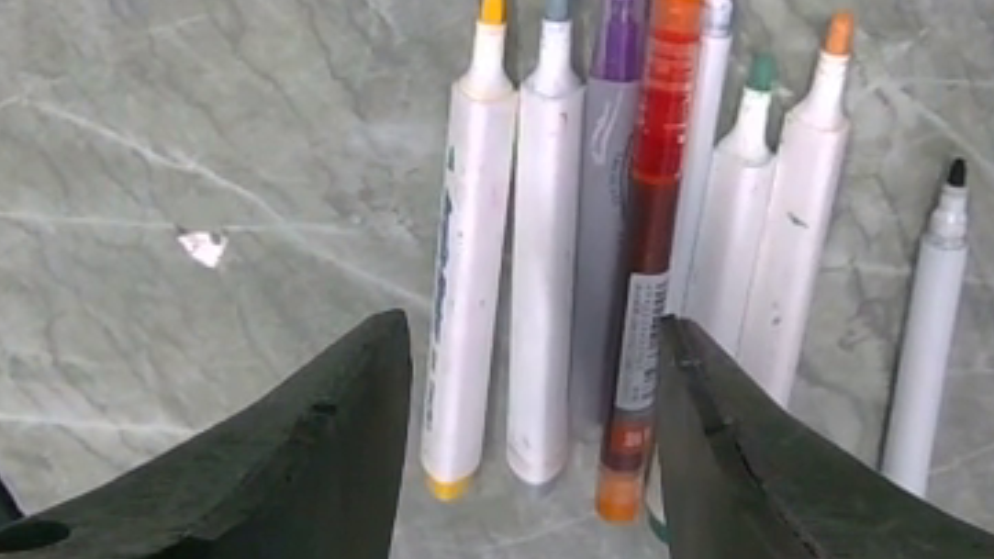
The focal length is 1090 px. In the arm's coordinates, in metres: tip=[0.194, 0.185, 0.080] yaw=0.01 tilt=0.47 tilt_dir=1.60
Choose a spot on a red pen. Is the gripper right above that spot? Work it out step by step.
Red pen: at (670, 67)
Spot straight below the gripper: (545, 177)
Offset right in the image ≈ 0.022 m
Offset up in the image ≈ 0.023 m
Image right, in the arm's axes = (cos(yaw), sin(yaw)) = (cos(0.01), sin(0.01)) = (1.000, 0.010)
Image up, in the arm's axes = (-sin(yaw), cos(yaw)) = (-0.010, 1.000)
Move = offset right · image right + offset up · image up = 0.022 · (1.000, 0.010) + 0.023 · (-0.010, 1.000) = (0.022, 0.023) m
Target = tip + move = (0.194, 0.185) + (0.022, 0.023) = (0.216, 0.208) m
Length of the move = √(0.022² + 0.023²) = 0.032 m
Lined up (within 0.02 m)? 0.032 ≥ 0.02, so no
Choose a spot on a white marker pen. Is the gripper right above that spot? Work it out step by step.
White marker pen: at (480, 114)
Spot straight below the gripper: (545, 177)
Offset right in the image ≈ -0.012 m
Offset up in the image ≈ 0.013 m
Image right, in the arm's axes = (cos(yaw), sin(yaw)) = (cos(0.01), sin(0.01)) = (1.000, 0.010)
Image up, in the arm's axes = (-sin(yaw), cos(yaw)) = (-0.010, 1.000)
Move = offset right · image right + offset up · image up = -0.012 · (1.000, 0.010) + 0.013 · (-0.010, 1.000) = (-0.012, 0.013) m
Target = tip + move = (0.194, 0.185) + (-0.012, 0.013) = (0.182, 0.198) m
Length of the move = √((-0.012)² + 0.013²) = 0.018 m
Lined up (within 0.02 m)? 0.018 < 0.02, so yes
